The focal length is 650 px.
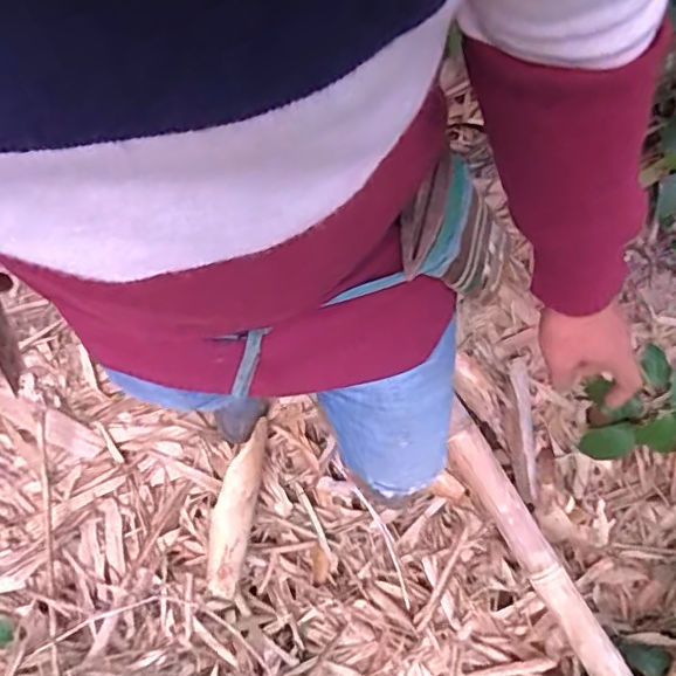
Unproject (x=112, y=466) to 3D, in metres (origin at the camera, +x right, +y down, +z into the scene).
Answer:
(-0.415, 0.236, 1.205)

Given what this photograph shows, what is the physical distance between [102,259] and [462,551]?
52.21 inches

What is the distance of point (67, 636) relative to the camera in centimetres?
115.9

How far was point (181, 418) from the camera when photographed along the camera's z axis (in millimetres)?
1257

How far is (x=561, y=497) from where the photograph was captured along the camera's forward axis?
139.4cm

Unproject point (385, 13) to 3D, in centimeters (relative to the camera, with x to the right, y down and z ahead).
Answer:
(1.4, -9.5, 19.0)

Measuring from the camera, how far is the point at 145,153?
0.22 metres

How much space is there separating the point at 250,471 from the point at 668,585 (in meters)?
1.22

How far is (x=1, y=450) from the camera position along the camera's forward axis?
1198mm

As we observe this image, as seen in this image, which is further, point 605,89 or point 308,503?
point 308,503

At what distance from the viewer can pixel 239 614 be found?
4.433 feet

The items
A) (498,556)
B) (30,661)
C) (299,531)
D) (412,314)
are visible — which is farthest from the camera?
(498,556)

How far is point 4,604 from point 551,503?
1073 millimetres

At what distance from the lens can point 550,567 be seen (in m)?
1.22

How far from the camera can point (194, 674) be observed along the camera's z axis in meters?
1.37

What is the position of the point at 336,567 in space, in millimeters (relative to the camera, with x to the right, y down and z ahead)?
(-4, 488, 1389)

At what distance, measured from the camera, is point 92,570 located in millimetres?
1203

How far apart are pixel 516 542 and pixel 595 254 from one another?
0.90 meters

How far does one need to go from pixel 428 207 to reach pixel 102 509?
982mm

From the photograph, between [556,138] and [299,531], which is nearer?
[556,138]

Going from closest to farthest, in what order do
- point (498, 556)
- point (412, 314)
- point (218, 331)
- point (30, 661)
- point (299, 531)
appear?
point (218, 331)
point (412, 314)
point (30, 661)
point (299, 531)
point (498, 556)

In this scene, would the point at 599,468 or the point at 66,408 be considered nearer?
the point at 66,408

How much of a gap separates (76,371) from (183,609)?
19.47 inches
